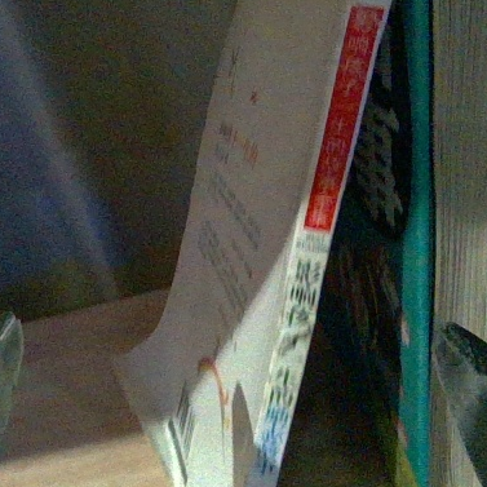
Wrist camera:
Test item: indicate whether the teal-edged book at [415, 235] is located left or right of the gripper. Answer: Looks like right.
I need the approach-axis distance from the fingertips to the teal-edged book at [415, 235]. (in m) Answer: 0.036 m along the approach axis.
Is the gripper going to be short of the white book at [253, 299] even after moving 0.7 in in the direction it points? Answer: yes
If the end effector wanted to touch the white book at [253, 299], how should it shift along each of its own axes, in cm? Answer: Move the gripper 1.2 cm right, 2.2 cm down and 4.0 cm forward.
